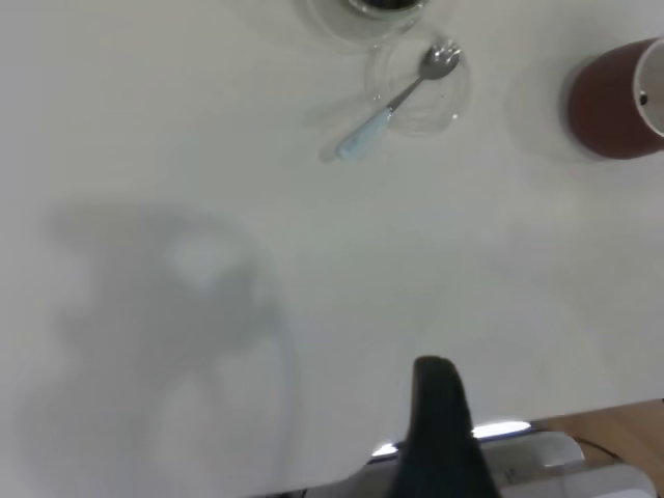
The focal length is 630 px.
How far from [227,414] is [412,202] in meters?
0.229

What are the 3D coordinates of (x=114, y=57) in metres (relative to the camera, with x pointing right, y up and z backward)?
(-0.165, 0.147, -0.473)

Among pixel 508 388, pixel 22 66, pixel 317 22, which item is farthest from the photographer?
pixel 508 388

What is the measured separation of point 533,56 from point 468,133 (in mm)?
89

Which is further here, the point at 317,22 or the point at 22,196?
the point at 317,22

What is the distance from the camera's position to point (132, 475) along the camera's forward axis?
0.492m

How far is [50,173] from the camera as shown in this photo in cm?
46.7

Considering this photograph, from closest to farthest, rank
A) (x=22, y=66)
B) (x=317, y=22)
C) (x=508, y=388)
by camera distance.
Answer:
(x=22, y=66) → (x=317, y=22) → (x=508, y=388)

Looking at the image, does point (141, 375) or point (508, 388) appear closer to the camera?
point (141, 375)

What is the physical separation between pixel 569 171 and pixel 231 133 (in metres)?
0.295

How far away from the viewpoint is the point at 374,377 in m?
0.532

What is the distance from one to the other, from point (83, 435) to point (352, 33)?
37.5 centimetres

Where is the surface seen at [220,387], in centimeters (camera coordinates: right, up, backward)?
(-9.4, -10.4, -50.4)

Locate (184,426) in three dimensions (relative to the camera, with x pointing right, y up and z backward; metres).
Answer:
(-0.121, -0.133, -0.499)

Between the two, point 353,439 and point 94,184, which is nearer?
point 94,184

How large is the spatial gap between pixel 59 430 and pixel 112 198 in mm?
177

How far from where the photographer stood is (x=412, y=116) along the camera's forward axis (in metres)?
0.528

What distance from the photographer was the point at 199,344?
49.8 cm

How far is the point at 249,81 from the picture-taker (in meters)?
0.497

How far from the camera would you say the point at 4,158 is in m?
0.460

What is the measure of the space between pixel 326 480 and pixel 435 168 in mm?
276

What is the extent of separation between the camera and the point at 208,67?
48.9cm

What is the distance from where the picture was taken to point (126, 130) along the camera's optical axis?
47.8cm
